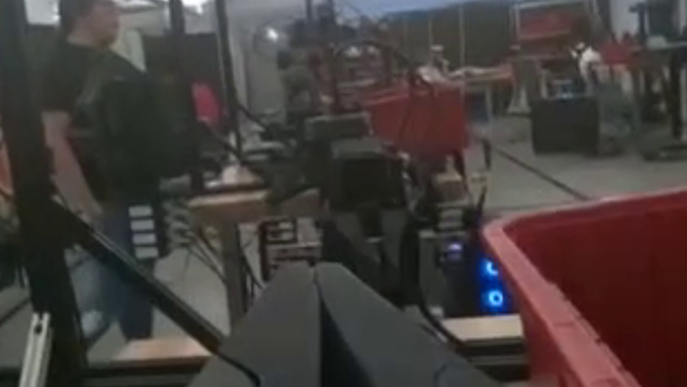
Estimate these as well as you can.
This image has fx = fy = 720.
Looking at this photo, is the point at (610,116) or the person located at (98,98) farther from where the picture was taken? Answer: Looks like the point at (610,116).
